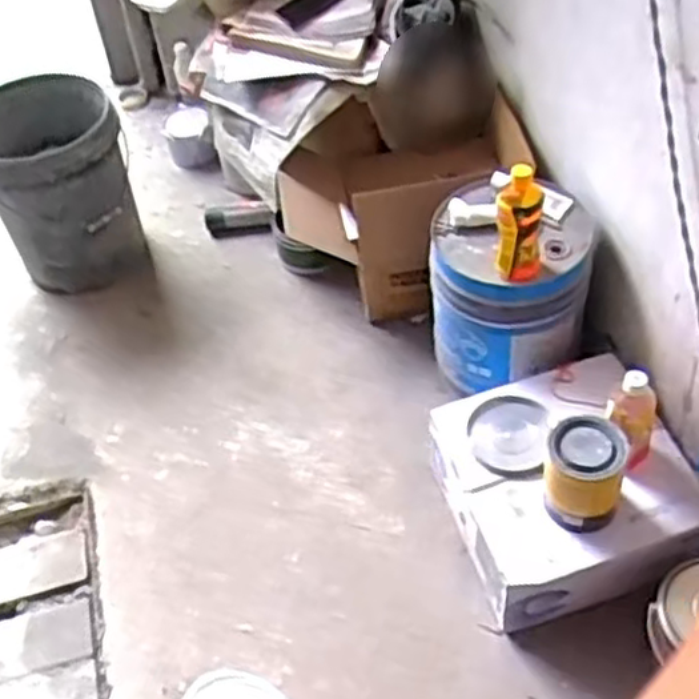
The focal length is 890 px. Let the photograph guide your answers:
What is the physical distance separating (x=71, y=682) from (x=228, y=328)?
77.5 cm

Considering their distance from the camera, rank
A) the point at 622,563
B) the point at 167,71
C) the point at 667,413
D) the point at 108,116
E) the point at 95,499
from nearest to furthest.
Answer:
the point at 622,563
the point at 667,413
the point at 95,499
the point at 108,116
the point at 167,71

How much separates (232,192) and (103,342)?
0.538 metres

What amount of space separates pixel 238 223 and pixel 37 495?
77.9 centimetres

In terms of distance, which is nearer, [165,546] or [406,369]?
[165,546]

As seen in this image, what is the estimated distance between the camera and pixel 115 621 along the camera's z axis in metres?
1.459

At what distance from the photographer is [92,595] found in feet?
4.884

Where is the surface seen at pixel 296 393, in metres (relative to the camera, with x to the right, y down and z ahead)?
(-0.105, 0.087, 1.760)

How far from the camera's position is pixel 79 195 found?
5.899 feet

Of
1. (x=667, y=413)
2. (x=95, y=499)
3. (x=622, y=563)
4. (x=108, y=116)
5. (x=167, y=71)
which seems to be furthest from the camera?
(x=167, y=71)

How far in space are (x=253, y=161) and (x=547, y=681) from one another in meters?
1.140

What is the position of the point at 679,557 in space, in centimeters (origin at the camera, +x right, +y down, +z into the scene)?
(48.2, 30.3, 130.5)

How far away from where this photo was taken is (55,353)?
6.207ft

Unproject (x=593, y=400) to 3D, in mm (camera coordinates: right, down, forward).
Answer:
(398, 82, 1451)

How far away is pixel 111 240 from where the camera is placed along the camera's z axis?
1.863m

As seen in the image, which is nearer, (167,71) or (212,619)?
(212,619)

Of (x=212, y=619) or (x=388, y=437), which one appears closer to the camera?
(x=212, y=619)

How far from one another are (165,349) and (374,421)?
0.495 m

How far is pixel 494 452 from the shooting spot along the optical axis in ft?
4.647

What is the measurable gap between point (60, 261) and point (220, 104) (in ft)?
1.590

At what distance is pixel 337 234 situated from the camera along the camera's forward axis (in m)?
1.755

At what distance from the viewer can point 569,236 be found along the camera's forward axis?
1.488 m

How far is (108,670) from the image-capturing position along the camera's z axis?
141.4 centimetres
